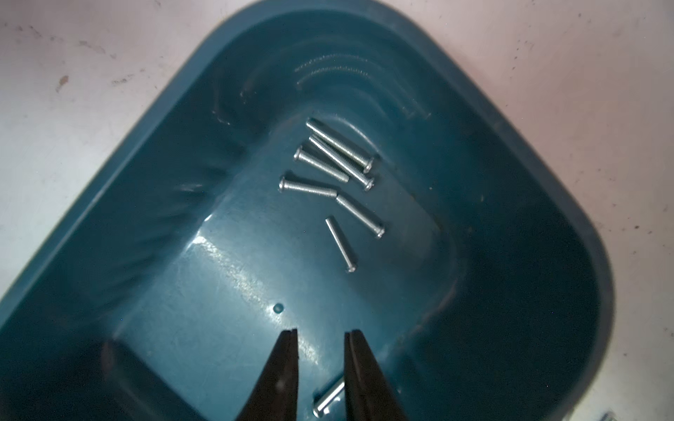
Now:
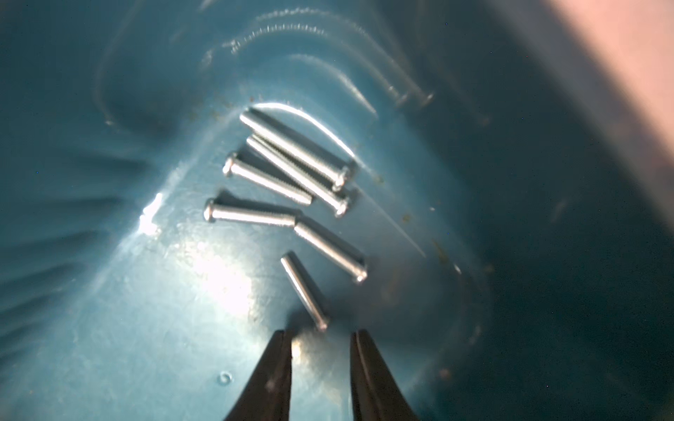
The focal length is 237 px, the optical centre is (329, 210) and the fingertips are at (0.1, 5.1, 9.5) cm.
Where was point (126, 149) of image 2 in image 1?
[235, 139]
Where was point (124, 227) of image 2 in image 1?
[223, 192]
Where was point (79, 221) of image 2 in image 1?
[202, 185]
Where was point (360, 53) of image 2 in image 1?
[384, 86]
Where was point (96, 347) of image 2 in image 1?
[192, 278]
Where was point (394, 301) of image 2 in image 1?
[402, 253]
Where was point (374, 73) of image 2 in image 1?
[393, 98]
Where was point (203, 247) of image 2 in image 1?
[274, 208]
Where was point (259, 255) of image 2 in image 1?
[311, 216]
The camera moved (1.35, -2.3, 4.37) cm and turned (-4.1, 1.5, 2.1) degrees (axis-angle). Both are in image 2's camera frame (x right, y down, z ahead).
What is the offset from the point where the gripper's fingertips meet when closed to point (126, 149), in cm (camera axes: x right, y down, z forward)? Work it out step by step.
Match in image 1: (235, 139)
Lens distortion: small
Corrected for the turn = (235, 139) rotated by (4.1, -1.5, -2.1) degrees = (222, 123)
Disparity in x = 222 − 126 = 96 px
Pixels from centre = 222 − 329 = -107 px
Depth = (focal length × move right − pixels from centre × move ahead) / disparity = (237 × 1.35 − (-107) × 4.37) / 96 = (319.95 − (-467.59)) / 96 = 787.54 / 96 = 8.2 cm
Right of the camera = (x − centre x) × depth / focal length = (126 − 329) × 8.2 / 237 = -7.0 cm
Down from the camera = (y − centre y) × depth / focal length = (149 − 210) × 8.2 / 237 = -2.1 cm
Offset = (right, down, depth) − fingertips = (-7.0, -2.1, 8.2) − (0.1, 5.1, 9.5) = (-7.1, -7.2, -1.3) cm
Would the fingertips close on that exact spot? no
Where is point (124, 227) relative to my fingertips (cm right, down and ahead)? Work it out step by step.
Match in image 1: (223, 192)
Lens distortion: small
Corrected for the turn = (223, 192) rotated by (4.1, -1.5, -2.1) degrees = (214, 179)
Disparity in x = 214 − 124 = 90 px
Pixels from centre = 214 − 329 = -115 px
Depth = (focal length × move right − pixels from centre × move ahead) / disparity = (237 × 1.35 − (-115) × 4.37) / 90 = (319.95 − (-502.55)) / 90 = 822.5 / 90 = 9.1 cm
Right of the camera = (x − centre x) × depth / focal length = (124 − 329) × 9.1 / 237 = -7.9 cm
Down from the camera = (y − centre y) × depth / focal length = (227 − 210) × 9.1 / 237 = 0.7 cm
Offset = (right, down, depth) − fingertips = (-7.9, 0.7, 9.1) − (0.1, 5.1, 9.5) = (-8.0, -4.4, -0.4) cm
Would the fingertips close on that exact spot? no
